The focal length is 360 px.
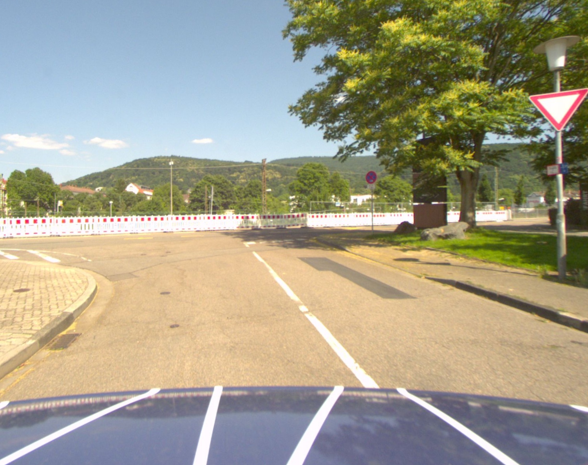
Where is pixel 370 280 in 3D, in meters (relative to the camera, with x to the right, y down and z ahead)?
(1.65, 1.09, 9.03)

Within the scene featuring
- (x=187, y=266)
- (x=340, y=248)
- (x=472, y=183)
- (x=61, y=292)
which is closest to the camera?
(x=61, y=292)

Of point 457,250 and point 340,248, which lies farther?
point 340,248

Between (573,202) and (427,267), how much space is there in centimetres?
2091

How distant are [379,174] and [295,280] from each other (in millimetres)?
9783

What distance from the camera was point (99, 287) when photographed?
23.9 feet

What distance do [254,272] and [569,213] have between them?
943 inches

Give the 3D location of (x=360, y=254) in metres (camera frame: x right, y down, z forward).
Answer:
(2.11, 0.71, 13.22)

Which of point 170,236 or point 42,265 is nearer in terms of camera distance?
point 42,265

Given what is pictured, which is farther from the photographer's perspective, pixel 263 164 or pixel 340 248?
pixel 263 164

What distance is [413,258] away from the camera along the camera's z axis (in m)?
12.1

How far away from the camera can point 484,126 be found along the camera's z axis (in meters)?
12.5

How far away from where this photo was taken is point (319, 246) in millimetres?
16263

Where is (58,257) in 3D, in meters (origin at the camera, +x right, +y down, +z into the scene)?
(-8.31, 0.94, 11.18)

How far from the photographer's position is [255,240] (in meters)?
18.2

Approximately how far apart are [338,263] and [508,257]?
415 centimetres

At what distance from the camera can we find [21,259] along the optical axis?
35.1ft

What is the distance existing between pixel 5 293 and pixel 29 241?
41.4 feet

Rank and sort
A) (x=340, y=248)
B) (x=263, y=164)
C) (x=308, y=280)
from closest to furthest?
(x=308, y=280) → (x=340, y=248) → (x=263, y=164)

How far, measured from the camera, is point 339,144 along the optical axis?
57.4 ft

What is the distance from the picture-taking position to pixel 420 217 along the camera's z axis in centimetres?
1836

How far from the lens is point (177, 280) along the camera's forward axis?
26.3 ft

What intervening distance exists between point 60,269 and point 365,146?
10327mm
